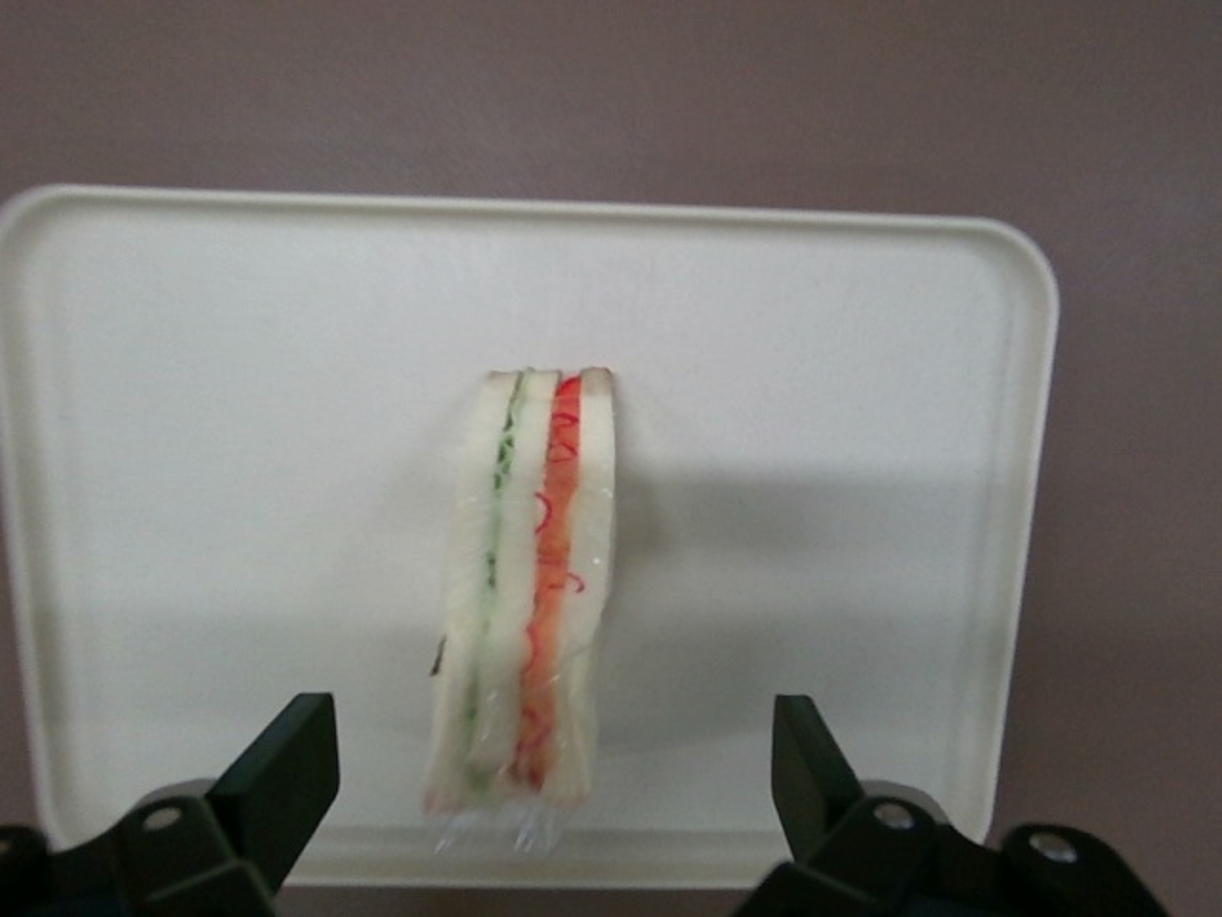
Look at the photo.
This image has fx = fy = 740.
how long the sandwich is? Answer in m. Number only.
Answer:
0.143
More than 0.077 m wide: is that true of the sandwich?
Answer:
no
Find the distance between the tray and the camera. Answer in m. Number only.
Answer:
0.275
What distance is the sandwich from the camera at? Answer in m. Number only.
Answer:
0.213
